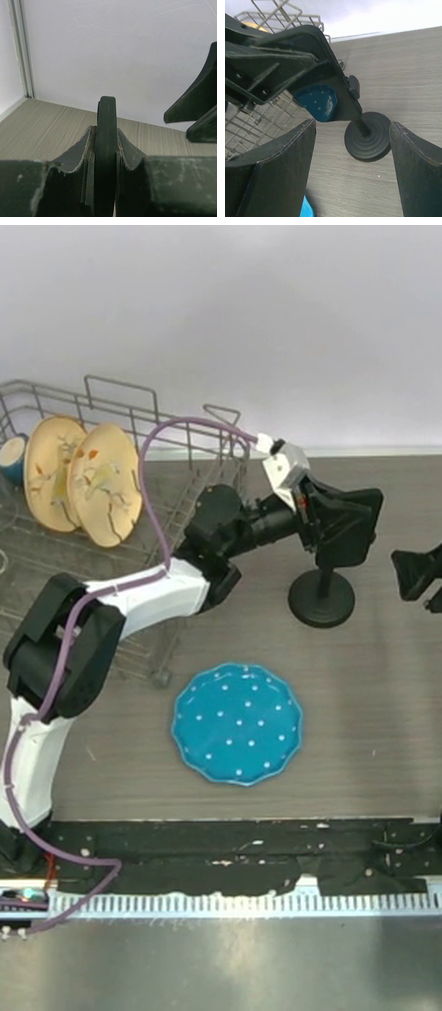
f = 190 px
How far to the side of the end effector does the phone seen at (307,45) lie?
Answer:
Left: 4.3 centimeters
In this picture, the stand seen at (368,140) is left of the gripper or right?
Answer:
Right
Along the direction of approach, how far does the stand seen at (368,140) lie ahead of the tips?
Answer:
About 10.8 centimeters
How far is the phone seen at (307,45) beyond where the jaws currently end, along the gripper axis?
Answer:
About 7.5 centimeters
